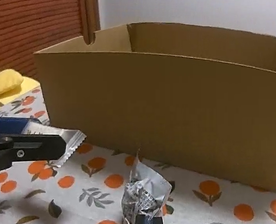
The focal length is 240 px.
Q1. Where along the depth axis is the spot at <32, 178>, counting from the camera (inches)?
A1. About 10.0 in from the camera.

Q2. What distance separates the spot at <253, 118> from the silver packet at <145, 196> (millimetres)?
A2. Straight line: 116 mm.

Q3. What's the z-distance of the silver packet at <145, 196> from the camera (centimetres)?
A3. Approximately 13.4 cm.

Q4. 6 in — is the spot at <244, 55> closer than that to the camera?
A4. nope

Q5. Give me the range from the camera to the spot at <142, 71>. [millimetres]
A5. It's roughly 216 mm from the lens.

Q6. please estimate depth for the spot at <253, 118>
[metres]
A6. I'd say 0.187 m.

